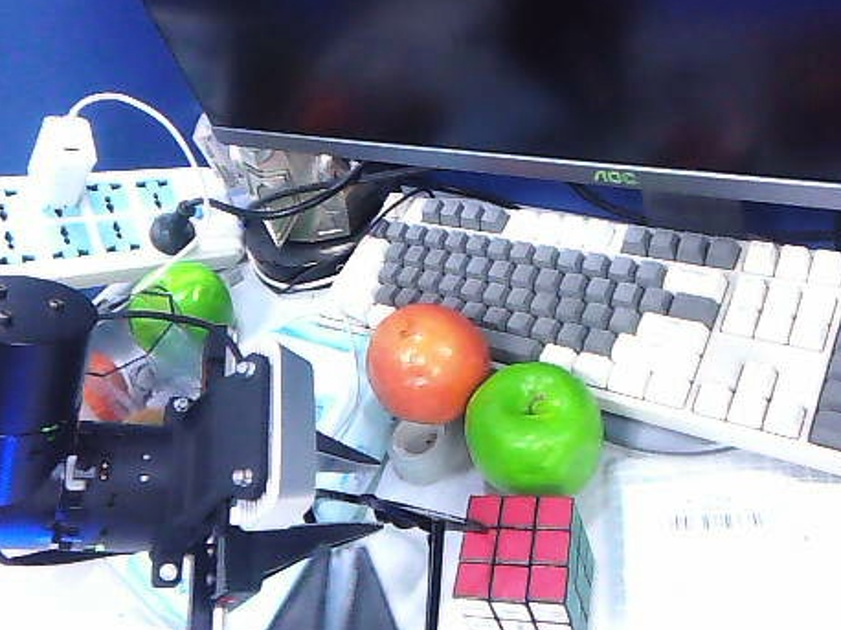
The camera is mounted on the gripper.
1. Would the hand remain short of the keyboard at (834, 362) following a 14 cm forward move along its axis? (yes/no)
yes
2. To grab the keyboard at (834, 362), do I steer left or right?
right
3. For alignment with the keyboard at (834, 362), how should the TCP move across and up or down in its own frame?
right: 23.5 cm, down: 22.7 cm
